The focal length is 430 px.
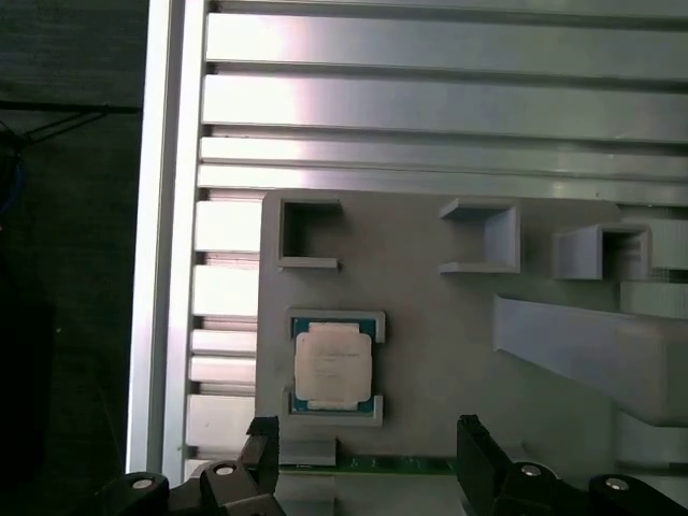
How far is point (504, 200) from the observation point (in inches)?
8.61

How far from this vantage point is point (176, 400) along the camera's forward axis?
262 millimetres

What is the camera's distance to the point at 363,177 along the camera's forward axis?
0.872 feet

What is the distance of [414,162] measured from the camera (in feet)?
0.873

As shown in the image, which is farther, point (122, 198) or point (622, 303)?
point (122, 198)

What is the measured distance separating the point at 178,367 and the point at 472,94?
0.250m

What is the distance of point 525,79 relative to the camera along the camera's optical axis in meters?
0.269

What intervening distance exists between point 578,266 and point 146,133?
267mm

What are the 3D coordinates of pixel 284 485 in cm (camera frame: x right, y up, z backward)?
(-3.4, -13.2, -25.2)

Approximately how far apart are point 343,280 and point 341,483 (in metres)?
0.121

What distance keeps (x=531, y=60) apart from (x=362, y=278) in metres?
0.174

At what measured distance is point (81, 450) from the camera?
109.0 cm

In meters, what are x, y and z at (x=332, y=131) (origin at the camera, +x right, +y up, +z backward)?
(-0.006, 0.082, -0.267)

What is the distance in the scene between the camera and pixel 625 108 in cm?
26.6

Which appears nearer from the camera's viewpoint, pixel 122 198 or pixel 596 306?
pixel 596 306

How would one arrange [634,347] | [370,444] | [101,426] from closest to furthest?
[634,347], [370,444], [101,426]

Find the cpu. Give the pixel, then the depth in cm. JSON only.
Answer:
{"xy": [332, 364], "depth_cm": 24.0}

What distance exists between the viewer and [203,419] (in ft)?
0.858
